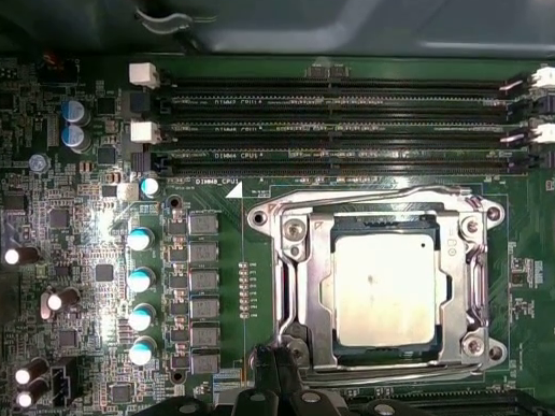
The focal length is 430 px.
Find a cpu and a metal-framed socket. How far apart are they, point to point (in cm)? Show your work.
Cpu: pixel (384, 292), depth ≈ 16.2 cm
Metal-framed socket: pixel (298, 282), depth ≈ 16.2 cm
Gap across the image ≈ 3.3 cm
Depth gap = 16.2 − 16.2 = 0.0 cm
Straight-line distance = √(gap across the image² + depth gap²) = √(3.3² + 0.0²) = 3.3 cm
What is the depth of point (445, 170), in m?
0.17
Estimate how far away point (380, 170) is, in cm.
16.8
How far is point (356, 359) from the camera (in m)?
0.17
